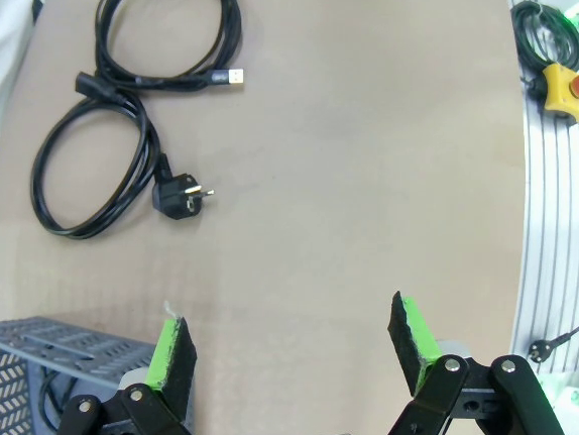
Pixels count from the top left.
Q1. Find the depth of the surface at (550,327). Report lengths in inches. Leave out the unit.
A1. 17.4

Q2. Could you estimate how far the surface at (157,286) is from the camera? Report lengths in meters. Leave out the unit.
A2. 0.319

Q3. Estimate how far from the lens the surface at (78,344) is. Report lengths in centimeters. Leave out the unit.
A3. 25.5

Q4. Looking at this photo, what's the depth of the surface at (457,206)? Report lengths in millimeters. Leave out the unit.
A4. 321

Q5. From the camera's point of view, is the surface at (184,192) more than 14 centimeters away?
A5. Yep.

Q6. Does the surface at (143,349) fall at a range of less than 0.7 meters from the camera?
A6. Yep.

